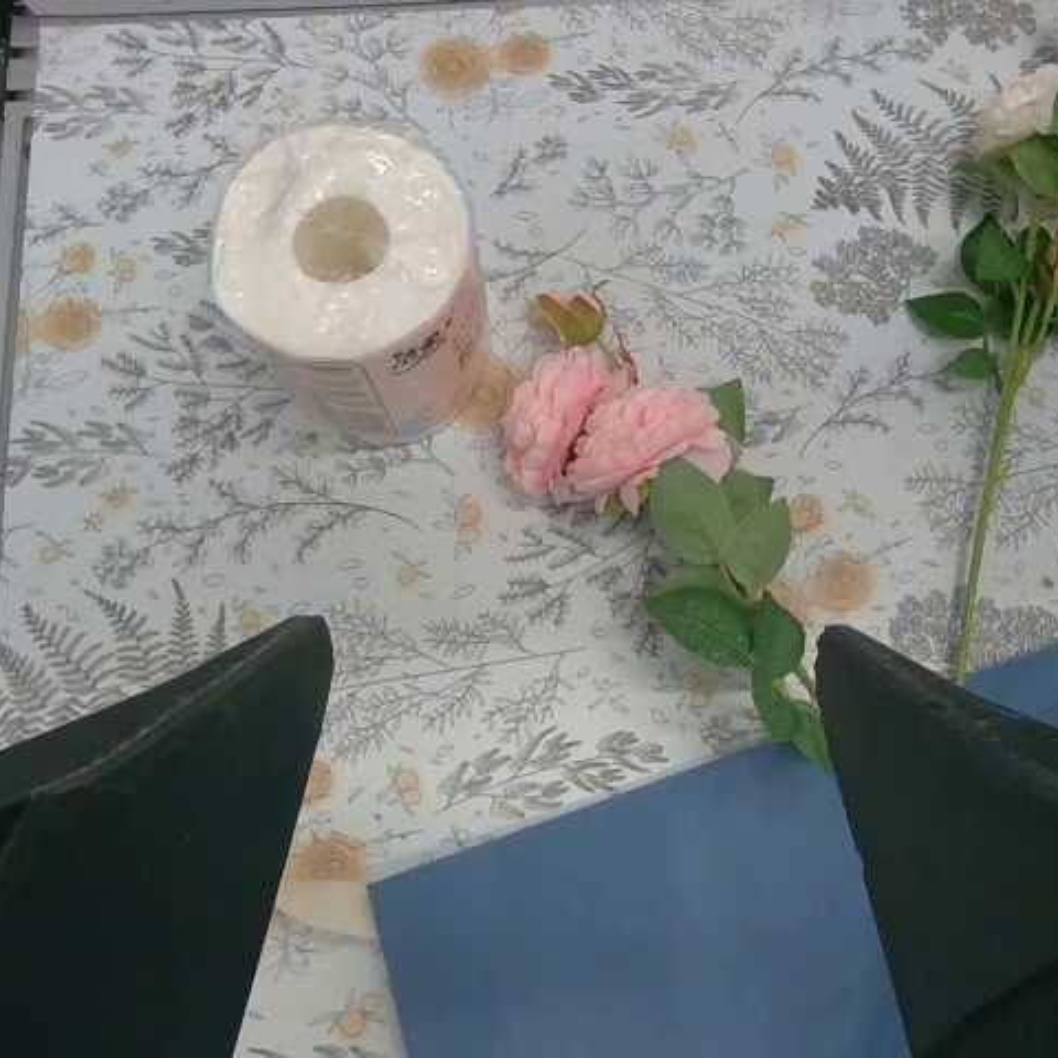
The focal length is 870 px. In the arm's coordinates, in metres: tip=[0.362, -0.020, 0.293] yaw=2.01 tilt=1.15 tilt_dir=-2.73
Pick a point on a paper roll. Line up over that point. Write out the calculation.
Paper roll: at (347, 274)
Going straight down, the gripper lands at: (546, 727)
Error right in the picture ~ -0.085 m
Error up in the picture ~ 0.175 m
Picture right, in the arm's axes = (cos(yaw), sin(yaw)) = (cos(2.01), sin(2.01)) = (-0.425, 0.905)
Picture up, in the arm's axes = (-sin(yaw), cos(yaw)) = (-0.905, -0.425)
Move = error right * picture right + error up * picture up = -0.085 * (-0.425, 0.905) + 0.175 * (-0.905, -0.425) = (-0.122, -0.151) m
Target = tip + move = (0.362, -0.020) + (-0.122, -0.151) = (0.240, -0.171) m
Length of the move = sqrt((-0.122)**2 + (-0.151)**2) = 0.194 m
Already lined up (within 0.02 m)? 0.194 >= 0.02, so no
